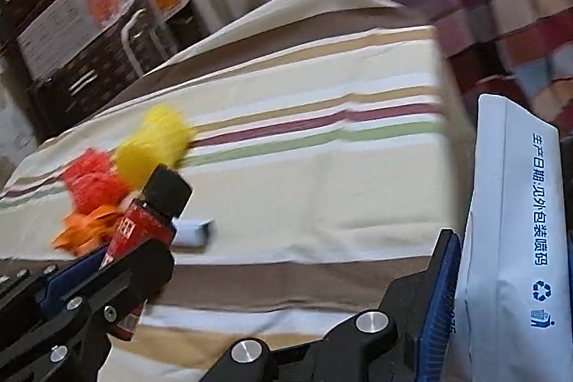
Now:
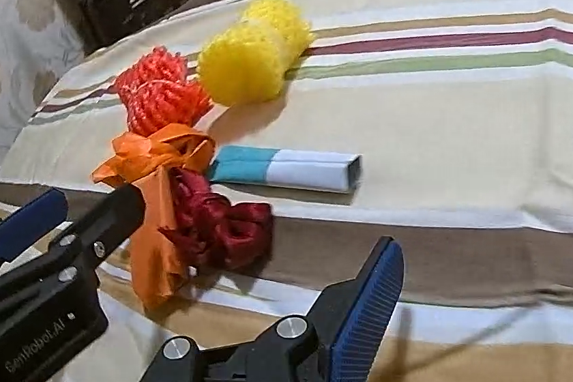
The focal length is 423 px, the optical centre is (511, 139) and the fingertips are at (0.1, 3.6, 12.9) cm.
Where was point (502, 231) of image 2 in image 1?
[276, 264]
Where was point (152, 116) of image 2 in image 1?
[89, 201]
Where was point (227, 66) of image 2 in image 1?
[133, 163]
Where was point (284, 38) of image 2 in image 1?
[172, 137]
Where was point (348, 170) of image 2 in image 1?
[203, 230]
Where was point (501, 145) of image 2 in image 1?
[291, 206]
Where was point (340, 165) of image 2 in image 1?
[197, 227]
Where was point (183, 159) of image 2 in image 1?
[109, 230]
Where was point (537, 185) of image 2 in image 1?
[304, 232]
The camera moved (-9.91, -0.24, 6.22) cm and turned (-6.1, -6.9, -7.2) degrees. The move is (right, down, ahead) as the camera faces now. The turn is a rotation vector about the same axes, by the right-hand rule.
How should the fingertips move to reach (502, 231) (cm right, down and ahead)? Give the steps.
Same point in image 1: (276, 264)
Lens distortion: too large to triangulate
Depth ≈ 14.5 cm
Right of the camera = (x - centre x) * depth / focal length = (502 - 511) * 14.5 / 423 = -0.3 cm
Down from the camera = (y - centre y) * depth / focal length = (231 - 139) * 14.5 / 423 = 3.2 cm
Offset = (right, down, depth) - fingertips = (-0.3, 3.2, 14.5) - (0.1, 3.6, 12.9) = (-0.4, -0.4, 1.6) cm
Would the fingertips close on that exact spot? no
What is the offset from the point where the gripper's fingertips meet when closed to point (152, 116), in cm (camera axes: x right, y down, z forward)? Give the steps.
Same point in image 1: (89, 201)
Lens distortion: too large to triangulate
Depth ≈ 16.6 cm
Right of the camera ≈ -19.4 cm
Down from the camera ≈ -1.2 cm
Offset = (right, down, depth) - fingertips = (-19.4, -1.2, 16.6) - (0.1, 3.6, 12.9) = (-19.5, -4.8, 3.7) cm
Would the fingertips close on that exact spot? no
